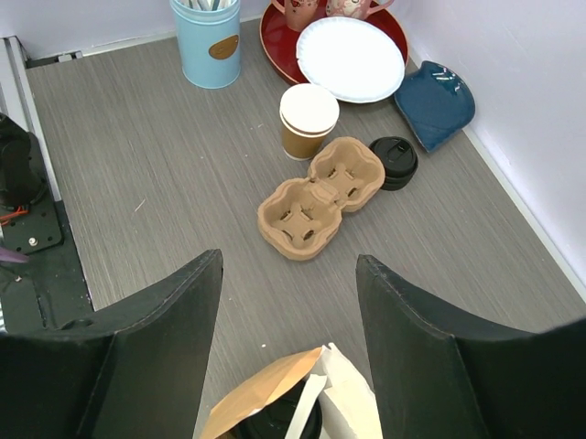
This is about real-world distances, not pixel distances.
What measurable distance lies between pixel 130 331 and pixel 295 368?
20.3 centimetres

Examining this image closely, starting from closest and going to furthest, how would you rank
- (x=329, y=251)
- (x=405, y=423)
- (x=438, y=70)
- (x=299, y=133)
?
(x=405, y=423) → (x=299, y=133) → (x=329, y=251) → (x=438, y=70)

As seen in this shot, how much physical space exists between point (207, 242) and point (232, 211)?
0.205 feet

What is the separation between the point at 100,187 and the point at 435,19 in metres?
0.70

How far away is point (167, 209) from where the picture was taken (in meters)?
0.55

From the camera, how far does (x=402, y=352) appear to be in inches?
3.43

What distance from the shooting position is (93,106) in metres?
0.60

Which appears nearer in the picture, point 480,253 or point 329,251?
point 329,251

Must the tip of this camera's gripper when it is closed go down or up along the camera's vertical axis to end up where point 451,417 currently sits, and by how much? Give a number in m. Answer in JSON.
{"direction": "down", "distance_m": 0.019}

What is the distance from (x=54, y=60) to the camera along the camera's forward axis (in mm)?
649

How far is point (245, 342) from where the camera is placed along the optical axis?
495 mm

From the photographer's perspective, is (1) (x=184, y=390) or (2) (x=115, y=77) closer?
(1) (x=184, y=390)

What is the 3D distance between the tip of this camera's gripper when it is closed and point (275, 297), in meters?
0.39

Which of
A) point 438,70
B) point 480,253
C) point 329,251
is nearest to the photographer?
point 329,251

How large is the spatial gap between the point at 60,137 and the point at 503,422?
67.8cm

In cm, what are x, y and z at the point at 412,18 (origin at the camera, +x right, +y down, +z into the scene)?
(25.3, -43.0, 76.1)

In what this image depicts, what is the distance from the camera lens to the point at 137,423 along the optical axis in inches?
3.00

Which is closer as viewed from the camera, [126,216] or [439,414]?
[439,414]

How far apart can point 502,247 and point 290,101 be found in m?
0.43

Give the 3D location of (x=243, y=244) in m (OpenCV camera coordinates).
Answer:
(-0.078, 0.039, 0.547)

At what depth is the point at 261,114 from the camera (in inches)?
25.28

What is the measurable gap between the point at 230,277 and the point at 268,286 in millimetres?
58

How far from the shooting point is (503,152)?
0.68 m

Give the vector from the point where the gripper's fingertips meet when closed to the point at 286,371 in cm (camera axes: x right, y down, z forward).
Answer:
(-0.3, 9.2, 10.8)

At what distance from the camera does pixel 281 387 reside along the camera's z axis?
0.787 feet

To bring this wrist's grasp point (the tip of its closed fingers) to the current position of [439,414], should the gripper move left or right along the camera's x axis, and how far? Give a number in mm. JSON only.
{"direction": "right", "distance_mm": 31}

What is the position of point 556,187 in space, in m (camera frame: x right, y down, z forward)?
(0.451, -0.054, 0.611)
